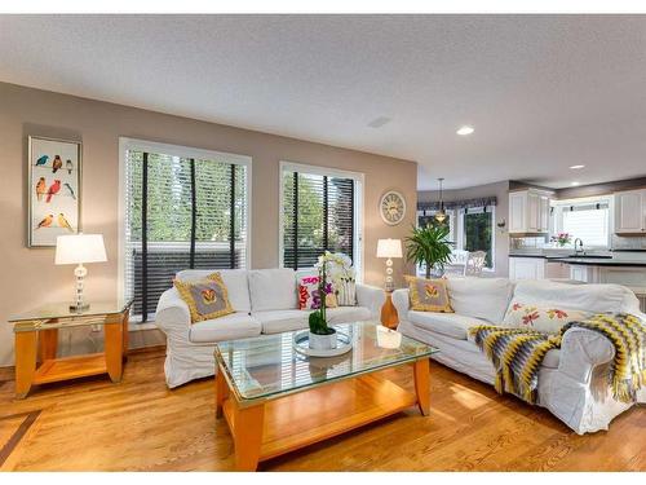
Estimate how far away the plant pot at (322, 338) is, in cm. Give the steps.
Endpoints: (308, 339), (336, 339)
Physical span ≈ 18.2 cm
Apparent span = 336 − 308 = 28 px
Focal length ≈ 300 px
Distance from the camera = focal length × physical span / apparent span = 300 × 18.2 / 28 = 195.0 cm
